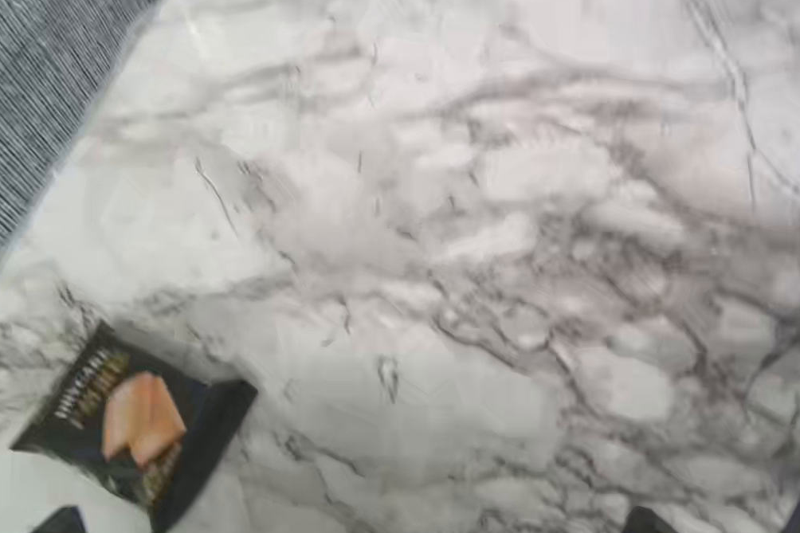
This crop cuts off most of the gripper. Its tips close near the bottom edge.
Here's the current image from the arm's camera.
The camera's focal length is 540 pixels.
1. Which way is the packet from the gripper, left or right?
left
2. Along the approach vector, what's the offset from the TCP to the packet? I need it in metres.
~0.070 m
